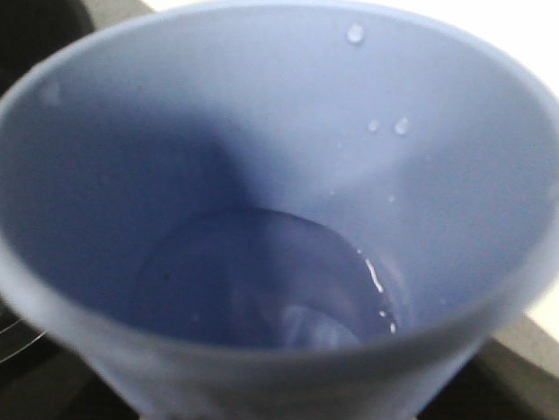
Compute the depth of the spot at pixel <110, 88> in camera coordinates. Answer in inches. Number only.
3.8
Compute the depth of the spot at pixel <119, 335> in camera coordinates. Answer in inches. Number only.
2.1
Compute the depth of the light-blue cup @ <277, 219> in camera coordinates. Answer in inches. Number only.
6.0
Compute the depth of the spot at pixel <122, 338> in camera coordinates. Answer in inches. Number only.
2.1
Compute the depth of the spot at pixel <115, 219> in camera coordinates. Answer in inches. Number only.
4.4
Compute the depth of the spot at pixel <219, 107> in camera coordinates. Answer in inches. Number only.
4.7
